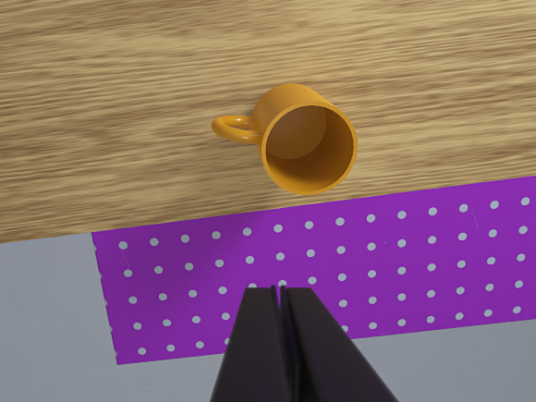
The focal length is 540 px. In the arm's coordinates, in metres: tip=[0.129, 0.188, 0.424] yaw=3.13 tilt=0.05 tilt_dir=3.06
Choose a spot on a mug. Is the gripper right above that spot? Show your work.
Mug: at (297, 140)
Going straight down, the gripper lands at: (224, 89)
Offset right in the image ≈ 0.065 m
Offset up in the image ≈ -0.045 m
Image right, in the arm's axes = (cos(yaw), sin(yaw)) = (cos(3.13), sin(3.13)) = (-1.000, 0.012)
Image up, in the arm's axes = (-sin(yaw), cos(yaw)) = (-0.012, -1.000)
Move = offset right * image right + offset up * image up = 0.065 * (-1.000, 0.012) + (-0.045) * (-0.012, -1.000) = (-0.064, 0.046) m
Goal = tip + move = (0.129, 0.188) + (-0.064, 0.046) = (0.065, 0.234) m
Distance to move = sqrt((-0.064)^2 + 0.046^2) = 0.079 m
Lined up (within 0.02 m)? 0.079 >= 0.02, so no
